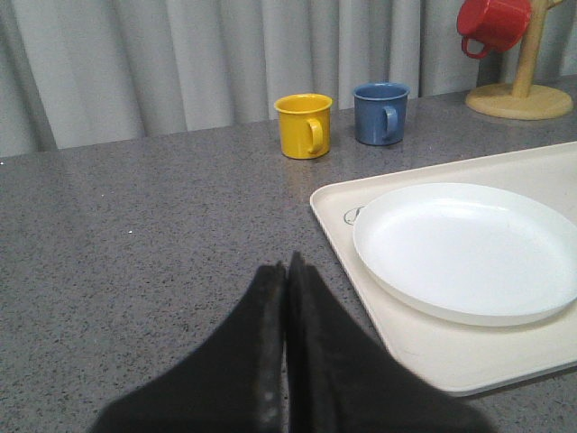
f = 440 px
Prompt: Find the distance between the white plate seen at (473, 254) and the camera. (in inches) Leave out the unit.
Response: 15.2

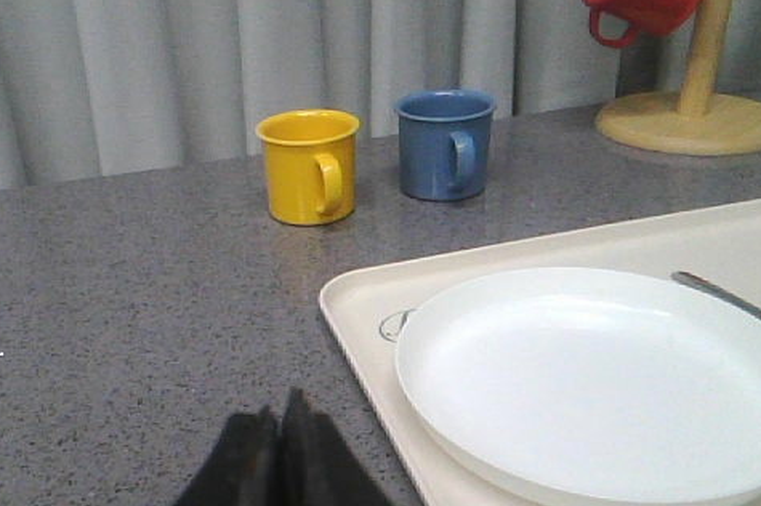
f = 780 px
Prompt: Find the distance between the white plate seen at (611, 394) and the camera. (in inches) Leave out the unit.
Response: 15.3

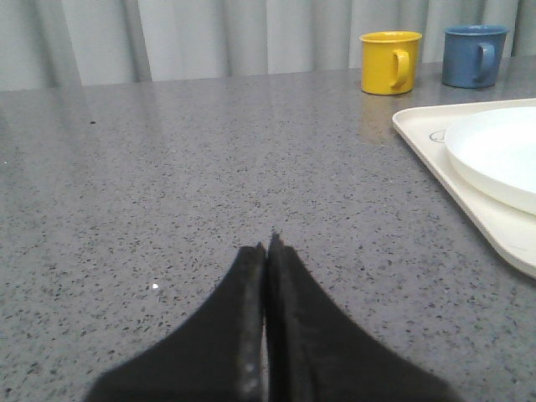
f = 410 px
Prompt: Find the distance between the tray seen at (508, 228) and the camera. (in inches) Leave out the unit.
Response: 10.0

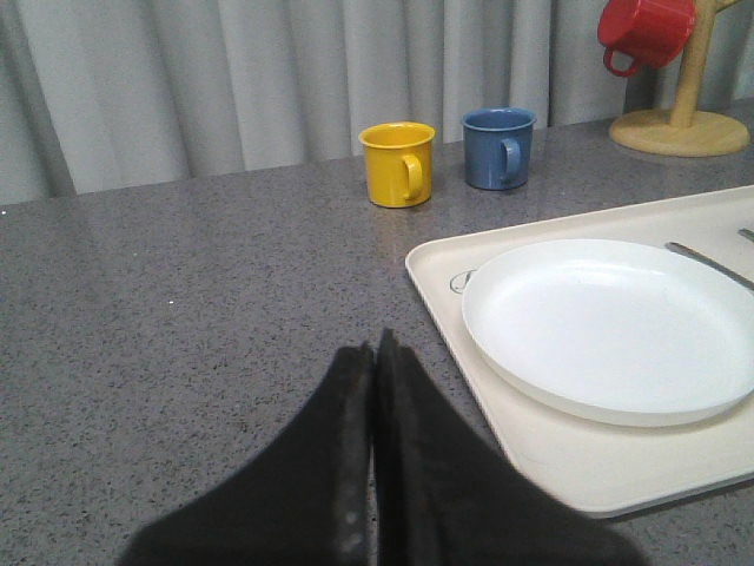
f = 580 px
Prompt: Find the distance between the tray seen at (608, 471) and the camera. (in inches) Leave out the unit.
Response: 11.6

